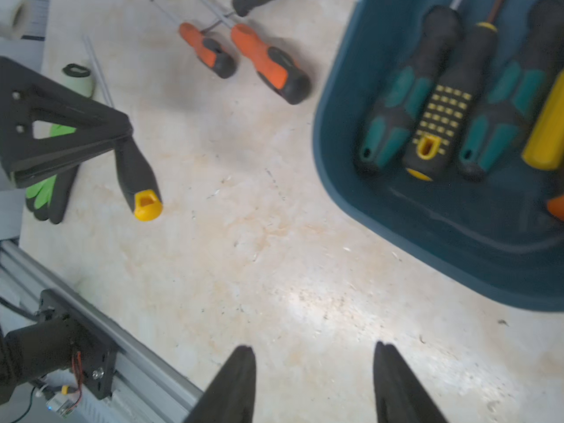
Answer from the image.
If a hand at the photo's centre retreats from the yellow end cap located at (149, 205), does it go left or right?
Right.

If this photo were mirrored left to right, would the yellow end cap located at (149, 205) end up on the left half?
No.

